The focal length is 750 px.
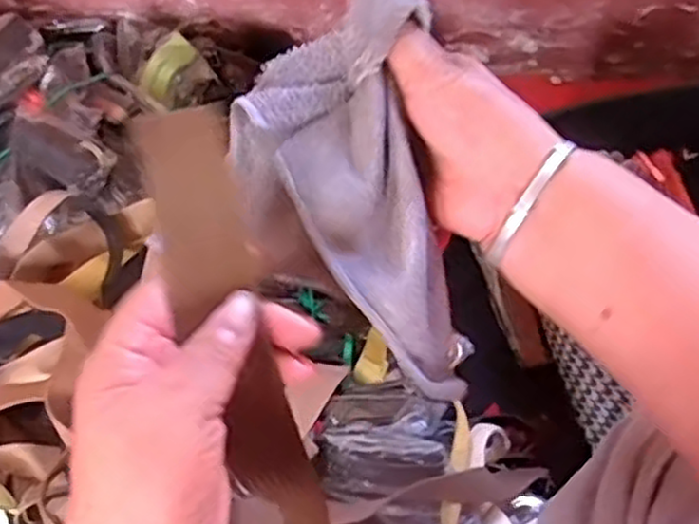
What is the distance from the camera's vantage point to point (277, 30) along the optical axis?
110.0cm

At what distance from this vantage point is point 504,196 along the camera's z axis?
33.5 cm

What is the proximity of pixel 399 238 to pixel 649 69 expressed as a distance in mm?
944

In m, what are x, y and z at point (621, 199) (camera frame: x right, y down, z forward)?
(0.118, -0.027, 0.324)

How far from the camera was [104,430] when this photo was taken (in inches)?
9.45

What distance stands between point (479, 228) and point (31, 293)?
0.496 meters

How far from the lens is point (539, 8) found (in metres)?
1.064

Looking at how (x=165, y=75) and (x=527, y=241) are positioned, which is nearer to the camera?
(x=527, y=241)

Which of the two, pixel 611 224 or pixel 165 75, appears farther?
pixel 165 75

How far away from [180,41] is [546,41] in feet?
1.719

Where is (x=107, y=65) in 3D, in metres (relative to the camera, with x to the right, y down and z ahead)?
(-0.314, -0.255, 0.975)

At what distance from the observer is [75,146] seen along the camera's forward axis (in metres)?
0.862

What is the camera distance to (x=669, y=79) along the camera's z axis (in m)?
1.138

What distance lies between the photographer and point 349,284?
1.101 ft

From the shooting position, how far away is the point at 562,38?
1.097m

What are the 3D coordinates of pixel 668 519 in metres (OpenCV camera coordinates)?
(0.171, 0.138, 0.397)

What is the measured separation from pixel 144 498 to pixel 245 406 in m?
0.076

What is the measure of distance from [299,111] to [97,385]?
16.5 centimetres

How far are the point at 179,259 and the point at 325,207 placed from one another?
76 millimetres

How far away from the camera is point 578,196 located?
32.5 cm
